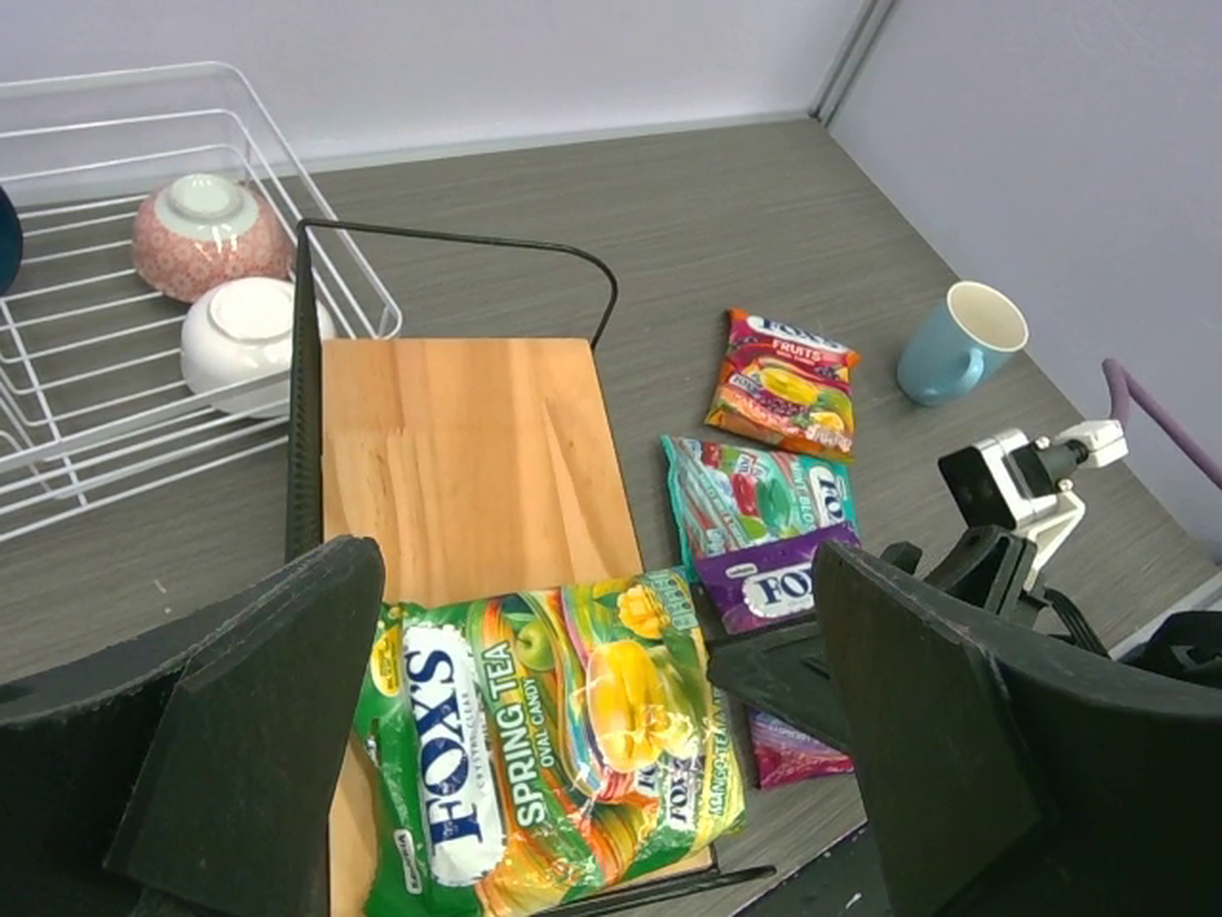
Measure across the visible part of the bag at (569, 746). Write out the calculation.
Physical span: about 13.6 cm
Edge pixels: (375, 769), (726, 729)
Span in pixels = sqrt((726 - 375)^2 + (769 - 729)^2) = 353 px
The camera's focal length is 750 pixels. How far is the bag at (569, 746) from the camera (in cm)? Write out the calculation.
Depth = focal length * physical span / span in pixels = 750 * 13.6 / 353 = 28.9 cm
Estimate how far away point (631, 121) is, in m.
0.874
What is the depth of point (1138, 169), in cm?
72.2
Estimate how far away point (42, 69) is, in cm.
54.8
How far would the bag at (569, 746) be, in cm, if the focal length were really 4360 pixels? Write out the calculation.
Depth = focal length * physical span / span in pixels = 4360 * 13.6 / 353 = 168.0 cm
